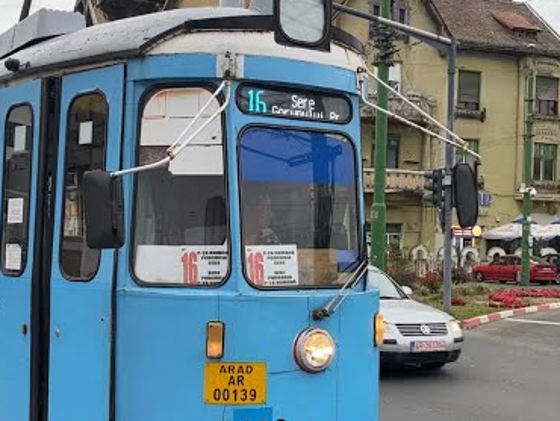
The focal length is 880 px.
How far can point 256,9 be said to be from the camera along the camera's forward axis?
16.4ft

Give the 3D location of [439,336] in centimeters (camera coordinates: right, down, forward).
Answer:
(216, 171, 1172)

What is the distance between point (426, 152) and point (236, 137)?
37.9m

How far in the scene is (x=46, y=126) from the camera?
535cm

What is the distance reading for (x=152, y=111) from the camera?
479cm

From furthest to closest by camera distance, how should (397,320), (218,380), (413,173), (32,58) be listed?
(413,173)
(397,320)
(32,58)
(218,380)

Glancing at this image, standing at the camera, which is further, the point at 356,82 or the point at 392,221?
the point at 392,221

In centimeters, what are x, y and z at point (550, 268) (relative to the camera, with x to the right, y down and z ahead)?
(1198, 258, 3835)

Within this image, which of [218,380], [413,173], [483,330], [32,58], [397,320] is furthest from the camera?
[413,173]

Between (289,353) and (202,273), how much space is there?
63 cm

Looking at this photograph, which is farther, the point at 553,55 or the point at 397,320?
the point at 553,55

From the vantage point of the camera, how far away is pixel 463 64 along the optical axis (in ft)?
143

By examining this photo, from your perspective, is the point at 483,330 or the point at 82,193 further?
the point at 483,330

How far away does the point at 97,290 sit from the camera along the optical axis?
4.79m

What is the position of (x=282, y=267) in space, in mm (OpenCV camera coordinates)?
(13, 304, 4706)

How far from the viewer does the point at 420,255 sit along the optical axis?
39057 millimetres

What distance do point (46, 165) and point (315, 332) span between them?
6.24 ft

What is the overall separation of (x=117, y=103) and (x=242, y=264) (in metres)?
1.13

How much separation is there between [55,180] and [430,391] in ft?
22.3

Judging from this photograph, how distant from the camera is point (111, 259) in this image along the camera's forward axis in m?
4.73

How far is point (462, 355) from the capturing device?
47.3 feet

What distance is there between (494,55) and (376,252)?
2796cm

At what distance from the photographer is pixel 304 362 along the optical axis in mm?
4643
